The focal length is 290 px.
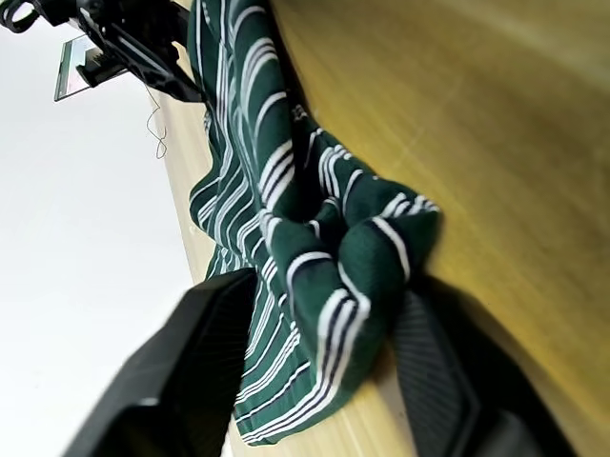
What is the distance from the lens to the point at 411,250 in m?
0.074

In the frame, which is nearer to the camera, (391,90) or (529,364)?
(529,364)

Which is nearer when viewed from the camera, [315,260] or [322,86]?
[315,260]

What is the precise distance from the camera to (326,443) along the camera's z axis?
0.155 metres

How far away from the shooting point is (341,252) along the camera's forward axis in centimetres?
8.3

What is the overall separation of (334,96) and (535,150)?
7.2 cm

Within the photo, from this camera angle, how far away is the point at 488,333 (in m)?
0.070

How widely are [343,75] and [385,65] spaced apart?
1.9 centimetres

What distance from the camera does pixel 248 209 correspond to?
0.668 feet

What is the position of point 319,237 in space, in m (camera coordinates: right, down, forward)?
(0.003, -0.003, 0.093)

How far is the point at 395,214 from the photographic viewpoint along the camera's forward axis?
0.080m

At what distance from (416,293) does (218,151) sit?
0.215 metres

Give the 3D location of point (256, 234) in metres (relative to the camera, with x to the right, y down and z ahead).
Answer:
(-0.034, -0.008, 0.188)

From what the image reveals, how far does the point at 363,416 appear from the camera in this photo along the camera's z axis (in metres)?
0.122

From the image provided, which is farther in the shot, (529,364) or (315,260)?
(315,260)

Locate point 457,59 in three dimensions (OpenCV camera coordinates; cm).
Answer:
(3.6, -4.6, 7.1)

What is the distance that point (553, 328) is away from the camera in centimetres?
6.1

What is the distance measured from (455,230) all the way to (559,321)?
2.9 centimetres

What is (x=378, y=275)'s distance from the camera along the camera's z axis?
7.3cm

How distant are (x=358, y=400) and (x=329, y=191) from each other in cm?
8.8

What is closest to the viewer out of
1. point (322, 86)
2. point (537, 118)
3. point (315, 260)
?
point (537, 118)

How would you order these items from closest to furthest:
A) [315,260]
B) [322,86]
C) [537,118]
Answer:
[537,118], [315,260], [322,86]

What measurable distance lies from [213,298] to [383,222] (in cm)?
4.8
